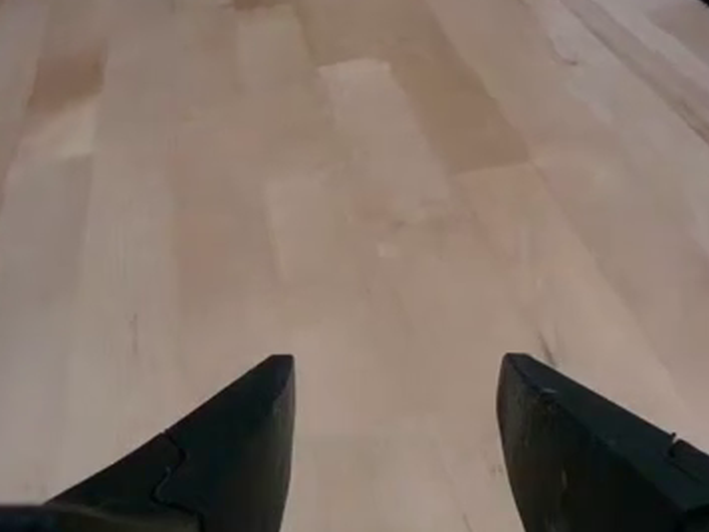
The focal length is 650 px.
Q1. Distance of the point at [387, 244] from the lens?
[a] 30 cm
[b] 46 cm
A1. a

Q2. What's the range from the camera to the point at [425, 381]?
[a] 25 cm
[b] 37 cm
A2. a

Q3. What distance separates the point at [281, 64] from the camera?
[a] 42 cm
[b] 22 cm
[c] 11 cm
[d] 6 cm
A3. a

Q4. What's the distance to the point at [670, 116] from the camera position?
[a] 70 cm
[b] 137 cm
[c] 36 cm
[d] 19 cm
A4. c

Q5. Estimate how far from the lens the point at [411, 166] is.
[a] 223 cm
[b] 34 cm
[c] 119 cm
[d] 64 cm
A5. b

Q6. How much farther into the scene does the point at [232, 92] lie than the point at [638, 198]?
[a] 4 cm
[b] 9 cm
A6. b

